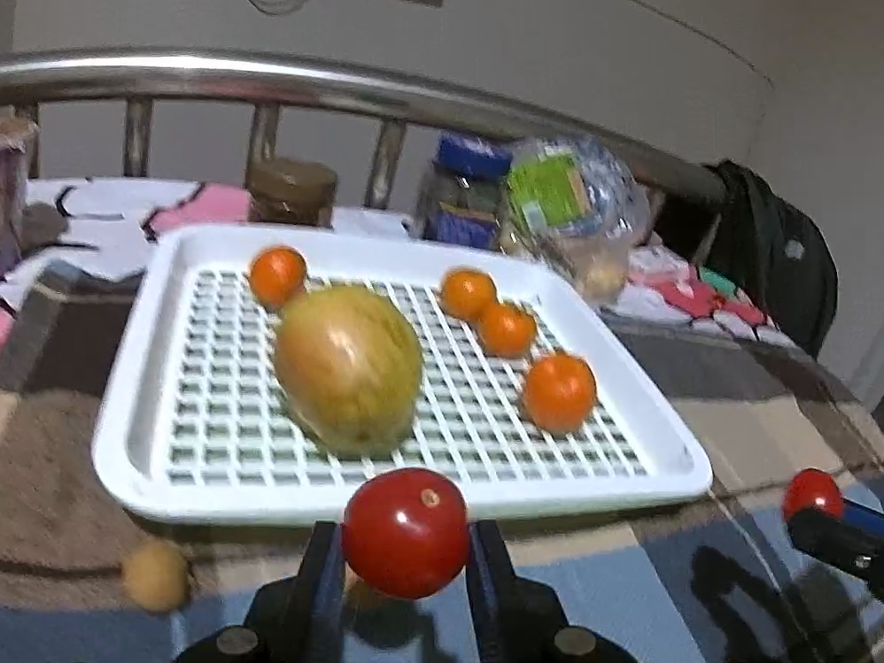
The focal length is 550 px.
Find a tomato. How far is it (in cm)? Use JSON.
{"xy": [403, 524], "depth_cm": 10.9}
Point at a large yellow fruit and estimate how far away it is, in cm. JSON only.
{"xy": [345, 349], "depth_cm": 22.1}
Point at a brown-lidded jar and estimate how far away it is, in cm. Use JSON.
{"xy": [295, 193], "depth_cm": 39.7}
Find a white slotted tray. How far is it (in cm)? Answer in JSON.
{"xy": [197, 441], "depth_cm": 23.9}
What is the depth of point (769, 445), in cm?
38.2
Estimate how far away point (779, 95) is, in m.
1.587
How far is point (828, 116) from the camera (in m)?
1.393
